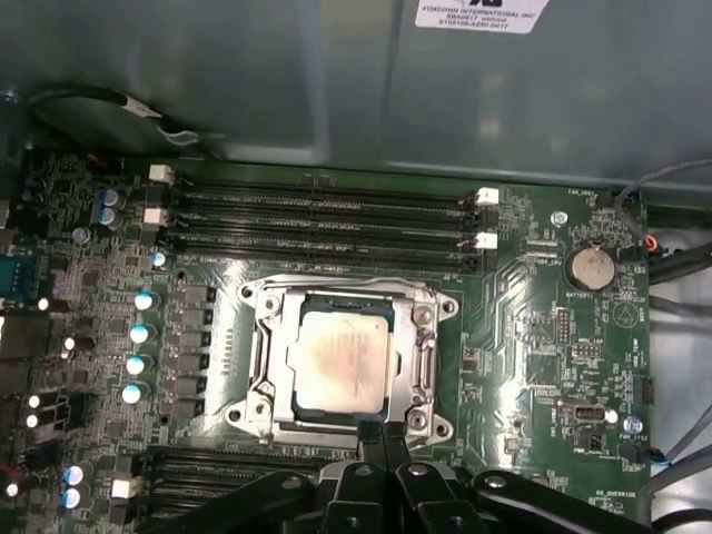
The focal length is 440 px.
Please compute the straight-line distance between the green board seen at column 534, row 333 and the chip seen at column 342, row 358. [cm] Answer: Approximately 9.1 centimetres.
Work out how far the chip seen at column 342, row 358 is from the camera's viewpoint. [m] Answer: Approximately 0.195 metres.
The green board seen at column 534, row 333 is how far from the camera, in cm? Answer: Approximately 20.5 centimetres.
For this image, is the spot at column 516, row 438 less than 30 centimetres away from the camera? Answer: Yes.
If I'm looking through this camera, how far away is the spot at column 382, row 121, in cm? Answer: Approximately 16.8 centimetres.
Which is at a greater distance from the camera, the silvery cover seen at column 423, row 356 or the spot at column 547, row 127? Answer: The silvery cover seen at column 423, row 356.
